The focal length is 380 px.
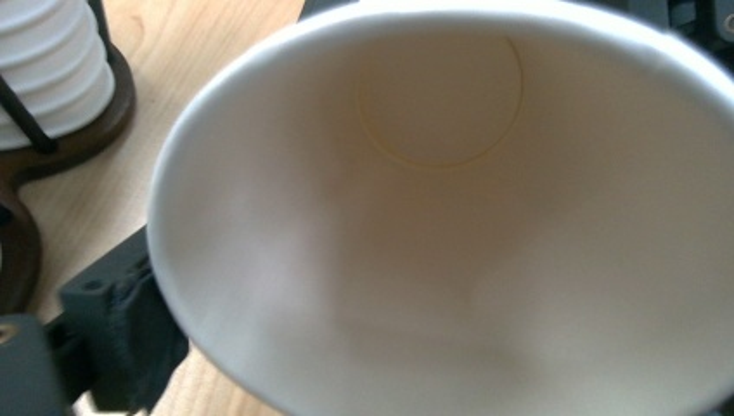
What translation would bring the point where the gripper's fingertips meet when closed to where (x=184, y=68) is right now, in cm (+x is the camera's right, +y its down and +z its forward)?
(-12.5, -9.0, 12.3)

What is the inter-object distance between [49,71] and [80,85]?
0.057 feet

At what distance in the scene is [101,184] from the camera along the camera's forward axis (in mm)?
185

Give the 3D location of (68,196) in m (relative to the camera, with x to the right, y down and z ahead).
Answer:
(-0.142, -0.005, 0.177)

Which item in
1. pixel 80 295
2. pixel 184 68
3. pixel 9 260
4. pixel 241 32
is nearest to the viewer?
pixel 80 295

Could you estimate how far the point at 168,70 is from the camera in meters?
0.23

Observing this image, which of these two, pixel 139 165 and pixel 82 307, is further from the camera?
pixel 139 165

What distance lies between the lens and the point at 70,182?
0.591 feet

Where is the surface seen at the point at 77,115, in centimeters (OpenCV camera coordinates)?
(-13.7, -4.4, 17.6)

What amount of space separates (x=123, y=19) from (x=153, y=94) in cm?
6.6

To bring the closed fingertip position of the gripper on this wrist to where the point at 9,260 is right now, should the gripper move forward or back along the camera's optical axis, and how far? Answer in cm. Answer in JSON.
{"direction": "forward", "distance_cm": 3.6}

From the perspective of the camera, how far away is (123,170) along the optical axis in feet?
0.63

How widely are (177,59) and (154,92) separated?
3.1cm

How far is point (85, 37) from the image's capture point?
165 millimetres

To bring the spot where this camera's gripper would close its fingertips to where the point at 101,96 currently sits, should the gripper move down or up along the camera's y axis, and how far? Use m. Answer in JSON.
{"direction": "up", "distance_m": 0.058}

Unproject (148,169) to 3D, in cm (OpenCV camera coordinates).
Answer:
(-11.5, -2.0, 19.5)

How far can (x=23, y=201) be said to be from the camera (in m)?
0.17

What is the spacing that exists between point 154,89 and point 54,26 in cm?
7.5

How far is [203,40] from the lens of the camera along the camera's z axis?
0.25 metres

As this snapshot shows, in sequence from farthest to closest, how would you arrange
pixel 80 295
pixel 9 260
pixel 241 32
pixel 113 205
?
pixel 241 32
pixel 113 205
pixel 9 260
pixel 80 295

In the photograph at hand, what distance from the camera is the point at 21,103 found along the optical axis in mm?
150

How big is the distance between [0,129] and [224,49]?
0.13 metres

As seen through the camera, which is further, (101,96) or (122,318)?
(101,96)

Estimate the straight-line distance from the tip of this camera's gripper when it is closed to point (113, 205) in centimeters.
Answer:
15.1

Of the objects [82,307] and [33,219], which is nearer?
[82,307]

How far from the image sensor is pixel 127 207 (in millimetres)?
183

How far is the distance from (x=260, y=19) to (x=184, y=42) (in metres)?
0.06
